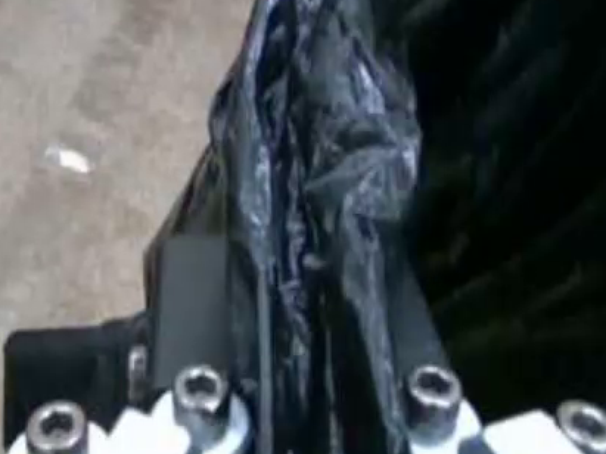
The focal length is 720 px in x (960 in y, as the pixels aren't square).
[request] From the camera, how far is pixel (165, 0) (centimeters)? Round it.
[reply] 92 centimeters
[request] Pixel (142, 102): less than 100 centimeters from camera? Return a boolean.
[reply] True
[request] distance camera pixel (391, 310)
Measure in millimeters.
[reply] 103 millimeters
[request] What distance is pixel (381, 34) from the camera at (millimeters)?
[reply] 129 millimeters
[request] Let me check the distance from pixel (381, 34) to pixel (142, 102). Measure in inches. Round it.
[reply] 27 inches
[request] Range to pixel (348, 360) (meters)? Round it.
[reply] 0.10 meters
